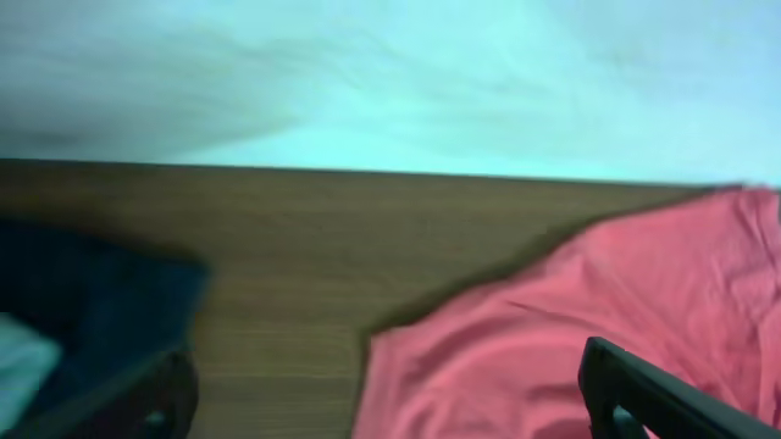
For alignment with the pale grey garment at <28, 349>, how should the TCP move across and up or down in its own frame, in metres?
left 0.188 m, down 0.077 m
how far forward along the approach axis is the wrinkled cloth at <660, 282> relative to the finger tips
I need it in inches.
7.6 in
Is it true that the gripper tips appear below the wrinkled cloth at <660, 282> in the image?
yes
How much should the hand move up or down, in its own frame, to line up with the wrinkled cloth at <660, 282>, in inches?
down 4.4 in
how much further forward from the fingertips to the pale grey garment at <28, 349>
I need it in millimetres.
82 mm
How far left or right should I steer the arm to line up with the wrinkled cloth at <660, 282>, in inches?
right 8.6 in
